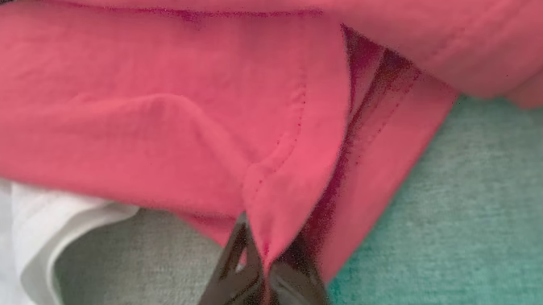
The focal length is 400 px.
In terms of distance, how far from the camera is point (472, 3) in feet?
0.286

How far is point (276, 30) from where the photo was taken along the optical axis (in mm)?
114

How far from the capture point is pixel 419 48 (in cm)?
9.2

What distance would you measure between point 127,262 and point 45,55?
0.263ft

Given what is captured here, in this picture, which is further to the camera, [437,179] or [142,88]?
[142,88]

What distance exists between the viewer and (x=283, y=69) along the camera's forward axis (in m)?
0.112

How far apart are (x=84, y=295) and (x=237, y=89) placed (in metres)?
0.079

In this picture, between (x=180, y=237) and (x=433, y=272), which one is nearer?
(x=433, y=272)

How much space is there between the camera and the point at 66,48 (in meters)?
0.138

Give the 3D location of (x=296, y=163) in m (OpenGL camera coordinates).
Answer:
(0.006, -0.003, -0.100)

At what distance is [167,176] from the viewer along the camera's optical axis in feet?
0.366

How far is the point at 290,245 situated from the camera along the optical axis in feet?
0.288

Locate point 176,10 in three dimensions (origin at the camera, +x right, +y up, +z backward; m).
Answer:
(-0.031, 0.047, -0.130)

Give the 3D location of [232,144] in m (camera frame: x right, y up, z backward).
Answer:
(-0.011, 0.002, -0.108)

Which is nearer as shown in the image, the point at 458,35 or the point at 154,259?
the point at 458,35

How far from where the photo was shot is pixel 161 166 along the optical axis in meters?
0.113

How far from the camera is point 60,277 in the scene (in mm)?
127

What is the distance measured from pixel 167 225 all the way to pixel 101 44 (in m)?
0.067

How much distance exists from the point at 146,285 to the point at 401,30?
0.098m

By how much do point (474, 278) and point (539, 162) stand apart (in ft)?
0.108

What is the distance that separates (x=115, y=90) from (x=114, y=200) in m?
0.038
